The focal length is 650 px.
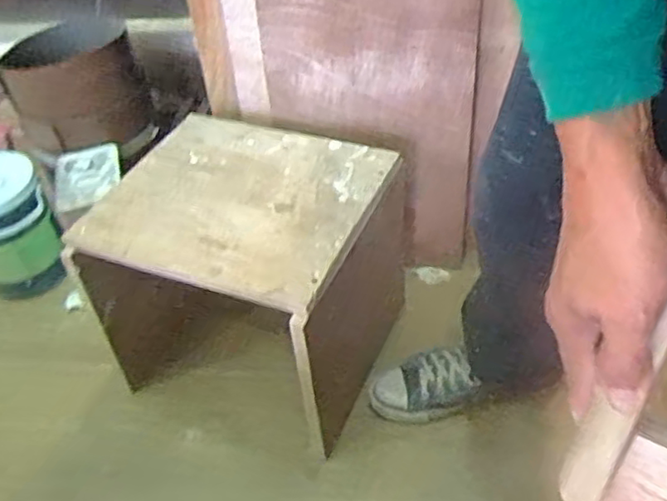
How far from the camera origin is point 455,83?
3.148 feet

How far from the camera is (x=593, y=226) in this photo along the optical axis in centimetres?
34.6

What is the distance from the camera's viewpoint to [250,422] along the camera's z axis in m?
1.016

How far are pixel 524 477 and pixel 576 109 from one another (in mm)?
703

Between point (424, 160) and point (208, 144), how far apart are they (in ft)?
1.088

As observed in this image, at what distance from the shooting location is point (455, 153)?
103.9 centimetres

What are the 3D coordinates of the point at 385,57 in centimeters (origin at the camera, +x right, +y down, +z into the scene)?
(7.6, -28.1, 95.4)

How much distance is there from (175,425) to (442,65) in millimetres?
680

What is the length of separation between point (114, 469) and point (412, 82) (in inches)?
28.87

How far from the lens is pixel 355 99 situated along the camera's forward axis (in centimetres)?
100.8

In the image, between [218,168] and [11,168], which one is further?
[11,168]

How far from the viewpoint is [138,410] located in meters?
1.042

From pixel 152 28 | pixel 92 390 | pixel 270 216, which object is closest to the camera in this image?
pixel 270 216

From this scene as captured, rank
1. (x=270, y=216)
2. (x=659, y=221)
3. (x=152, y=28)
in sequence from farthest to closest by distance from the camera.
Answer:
(x=152, y=28)
(x=270, y=216)
(x=659, y=221)

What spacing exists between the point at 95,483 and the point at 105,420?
10.0 cm

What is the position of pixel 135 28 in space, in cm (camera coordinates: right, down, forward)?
(-37.2, -41.7, 123.1)

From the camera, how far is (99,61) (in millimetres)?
1144

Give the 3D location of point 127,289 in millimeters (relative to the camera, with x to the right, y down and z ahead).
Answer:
(-297, 57, 943)

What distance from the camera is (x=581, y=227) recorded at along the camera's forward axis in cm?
35.4

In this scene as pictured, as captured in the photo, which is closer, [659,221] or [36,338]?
[659,221]

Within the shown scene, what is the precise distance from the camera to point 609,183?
1.117 feet

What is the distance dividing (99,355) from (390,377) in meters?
0.538

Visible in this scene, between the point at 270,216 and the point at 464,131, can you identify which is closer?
the point at 270,216
